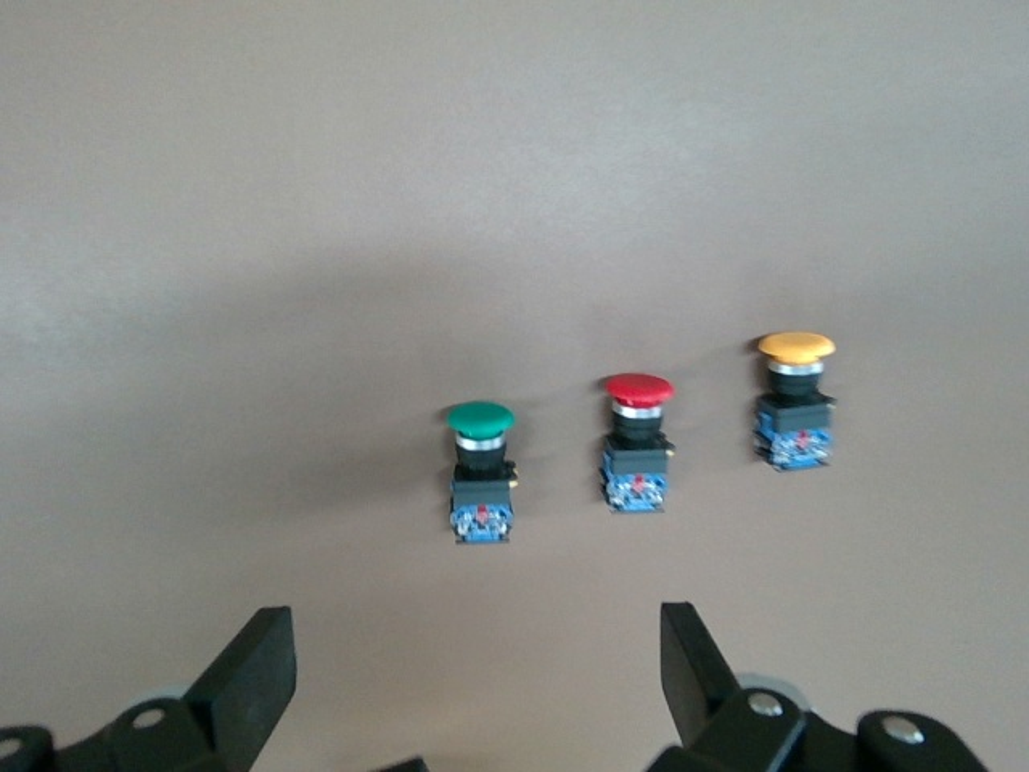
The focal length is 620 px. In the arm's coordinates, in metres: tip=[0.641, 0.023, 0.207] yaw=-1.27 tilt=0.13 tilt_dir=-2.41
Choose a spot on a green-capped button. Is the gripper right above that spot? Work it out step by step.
Green-capped button: at (473, 418)
Spot straight below the gripper: (477, 419)
Offset right in the picture ≈ -0.002 m
Offset up in the picture ≈ 0.000 m
Picture right, in the arm's axes = (cos(yaw), sin(yaw)) = (cos(-1.27), sin(-1.27)) = (0.296, -0.955)
Picture up, in the arm's axes = (-sin(yaw), cos(yaw)) = (0.955, 0.296)
Move = offset right × picture right + offset up × picture up = -0.002 × (0.296, -0.955) + 0.000 × (0.955, 0.296) = (-0.001, 0.002) m
Goal = tip + move = (0.641, 0.023) + (-0.001, 0.002) = (0.640, 0.025) m
Length of the move = √((-0.001)² + 0.002²) = 0.002 m
Lined up (within 0.02 m)? 0.002 < 0.02, so yes
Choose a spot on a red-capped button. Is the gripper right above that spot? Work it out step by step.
Red-capped button: at (637, 390)
Spot straight below the gripper: (477, 419)
Offset right in the picture ≈ 0.091 m
Offset up in the picture ≈ 0.014 m
Picture right, in the arm's axes = (cos(yaw), sin(yaw)) = (cos(-1.27), sin(-1.27)) = (0.296, -0.955)
Picture up, in the arm's axes = (-sin(yaw), cos(yaw)) = (0.955, 0.296)
Move = offset right × picture right + offset up × picture up = 0.091 × (0.296, -0.955) + 0.014 × (0.955, 0.296) = (0.040, -0.083) m
Goal = tip + move = (0.641, 0.023) + (0.040, -0.083) = (0.681, -0.060) m
Length of the move = √(0.040² + (-0.083)²) = 0.092 m
Lined up (within 0.02 m)? 0.092 ≥ 0.02, so no
